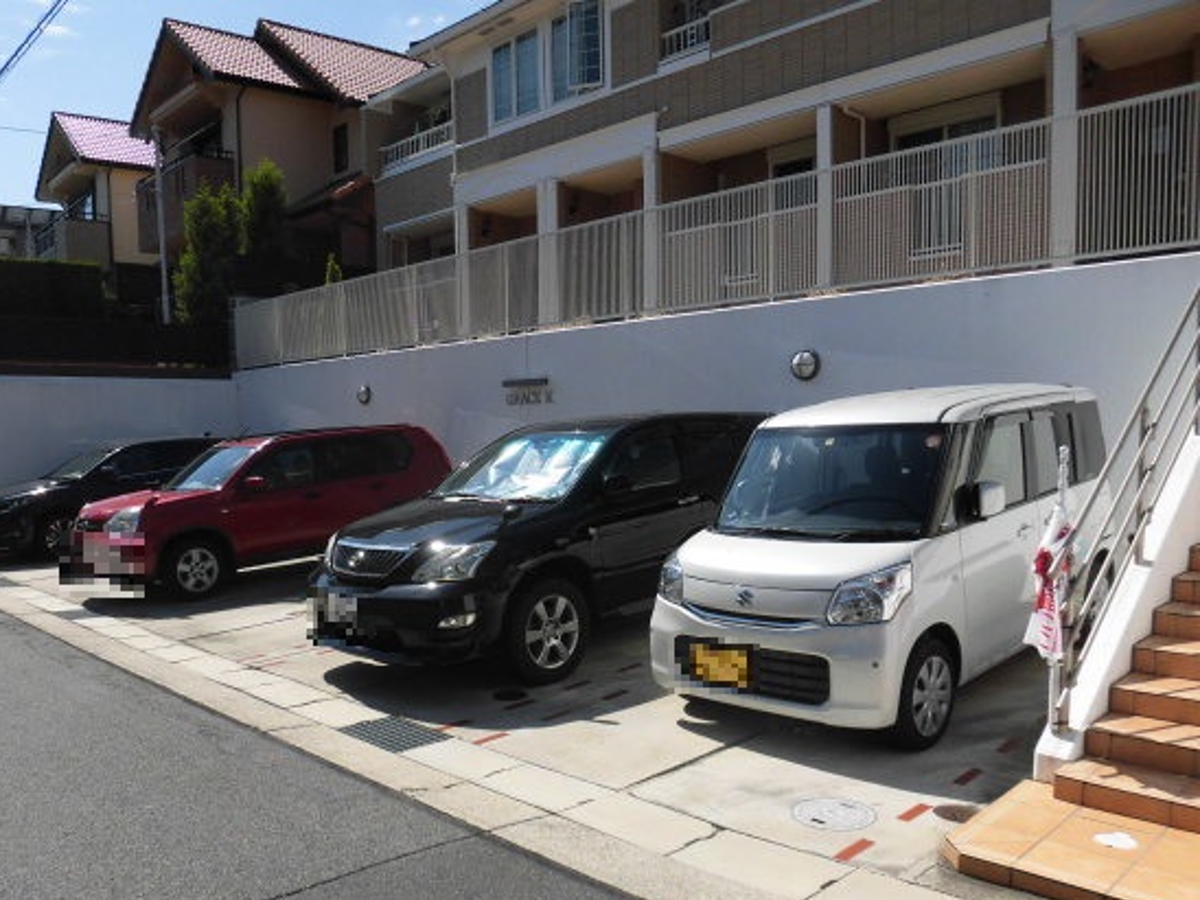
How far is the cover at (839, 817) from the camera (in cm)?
386.3
